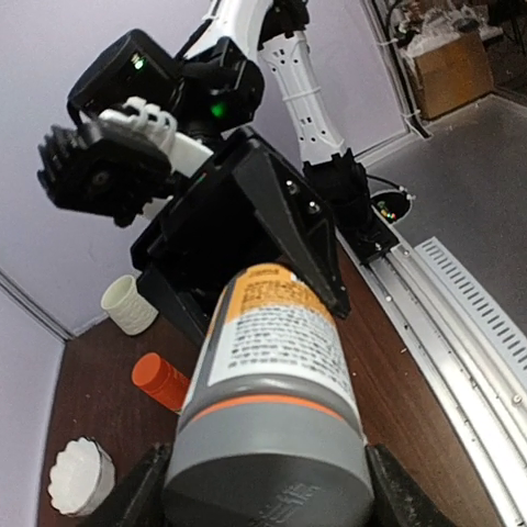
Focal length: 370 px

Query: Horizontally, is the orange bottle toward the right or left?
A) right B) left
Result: B)
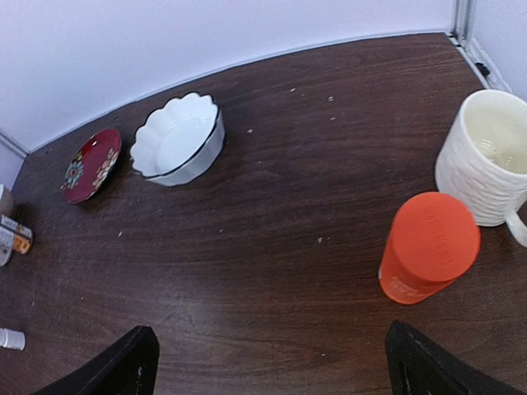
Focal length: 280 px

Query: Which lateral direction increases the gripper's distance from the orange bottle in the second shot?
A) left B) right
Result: A)
